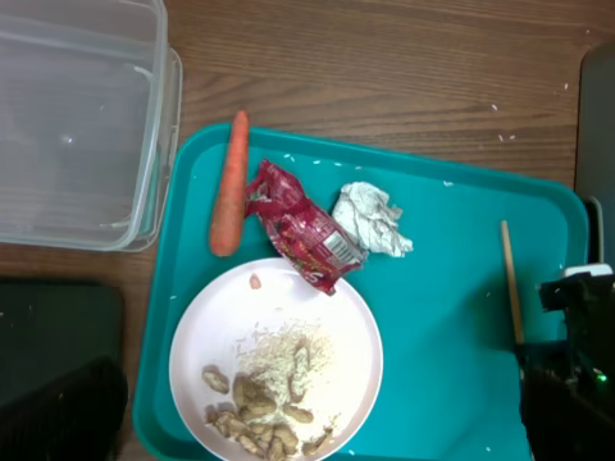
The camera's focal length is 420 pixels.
forward gap from the fingertips along the tool axis to the red wrapper: 10.3 in.
distance from camera to the white tissue: 14.3 in.
jaw tips to the plate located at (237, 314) forward along the tool axis: 9.2 in.
